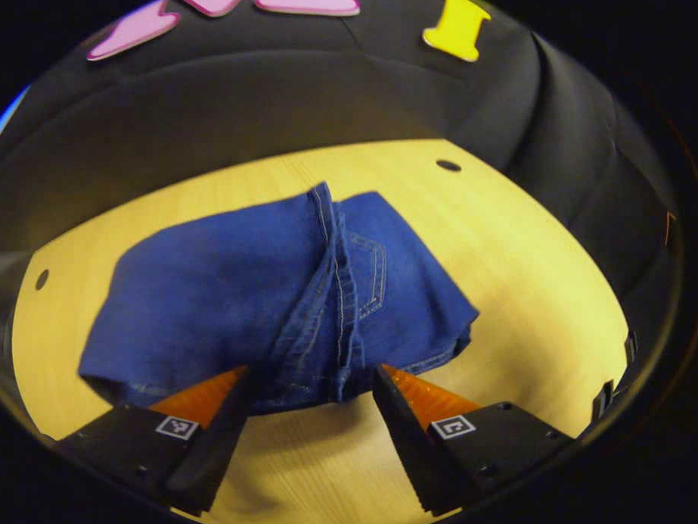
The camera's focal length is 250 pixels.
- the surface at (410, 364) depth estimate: 18.4 cm
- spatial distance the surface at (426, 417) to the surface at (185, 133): 39.1 cm
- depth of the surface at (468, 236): 29.6 cm
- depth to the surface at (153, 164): 23.8 cm
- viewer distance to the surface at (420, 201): 33.3 cm
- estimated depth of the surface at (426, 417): 8.8 cm
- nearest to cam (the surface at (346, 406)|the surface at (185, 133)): the surface at (346, 406)
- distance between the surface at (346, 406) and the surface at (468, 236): 26.4 cm
